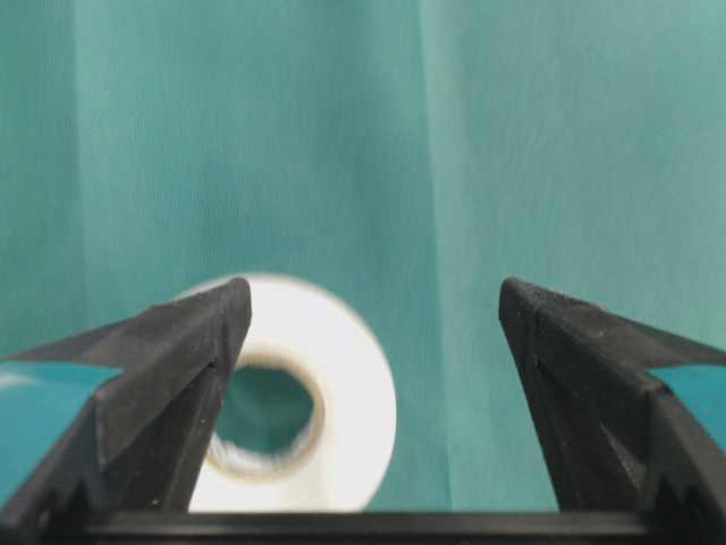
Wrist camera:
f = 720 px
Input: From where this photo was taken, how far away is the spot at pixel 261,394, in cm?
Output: 21.8cm
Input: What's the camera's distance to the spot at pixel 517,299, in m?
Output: 0.154m
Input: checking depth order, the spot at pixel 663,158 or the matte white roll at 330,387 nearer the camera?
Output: the matte white roll at 330,387
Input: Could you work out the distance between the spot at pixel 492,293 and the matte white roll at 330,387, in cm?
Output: 6.0cm
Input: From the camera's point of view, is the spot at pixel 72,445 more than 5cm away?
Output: yep
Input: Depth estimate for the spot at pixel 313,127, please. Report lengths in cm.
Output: 22.9cm
